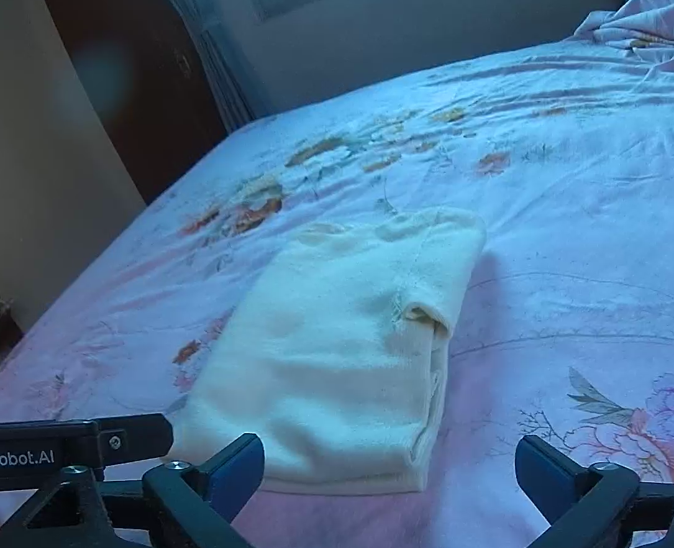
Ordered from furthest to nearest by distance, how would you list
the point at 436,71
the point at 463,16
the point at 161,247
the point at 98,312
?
the point at 463,16 > the point at 436,71 > the point at 161,247 > the point at 98,312

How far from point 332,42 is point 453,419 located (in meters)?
2.073

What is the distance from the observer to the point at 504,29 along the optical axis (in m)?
1.701

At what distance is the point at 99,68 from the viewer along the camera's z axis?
2.351 metres

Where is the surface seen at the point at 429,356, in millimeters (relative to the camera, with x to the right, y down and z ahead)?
(55, 49, 271)

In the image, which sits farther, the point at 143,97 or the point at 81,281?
the point at 143,97

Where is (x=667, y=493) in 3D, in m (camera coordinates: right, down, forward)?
(0.065, 0.042, 0.067)

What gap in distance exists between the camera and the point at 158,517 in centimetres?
7.6

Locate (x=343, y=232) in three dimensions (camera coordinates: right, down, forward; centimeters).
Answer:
(0.6, -4.2, 46.8)

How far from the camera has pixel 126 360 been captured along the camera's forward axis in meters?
0.506

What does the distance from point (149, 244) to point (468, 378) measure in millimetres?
743

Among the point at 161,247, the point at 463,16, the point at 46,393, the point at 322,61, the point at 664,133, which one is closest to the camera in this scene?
the point at 664,133

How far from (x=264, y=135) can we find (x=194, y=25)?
1162 millimetres

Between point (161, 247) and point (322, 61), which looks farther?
point (322, 61)

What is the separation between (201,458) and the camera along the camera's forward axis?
27.4 cm

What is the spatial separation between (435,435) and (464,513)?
0.051 meters

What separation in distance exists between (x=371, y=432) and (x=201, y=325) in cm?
29.8

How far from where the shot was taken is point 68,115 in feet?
7.893

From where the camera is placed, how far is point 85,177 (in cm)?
252.6

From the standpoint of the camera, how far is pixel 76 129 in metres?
2.463

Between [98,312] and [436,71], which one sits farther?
[436,71]

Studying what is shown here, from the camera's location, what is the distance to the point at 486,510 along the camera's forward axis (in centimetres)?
19.8

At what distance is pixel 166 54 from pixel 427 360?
2.505m
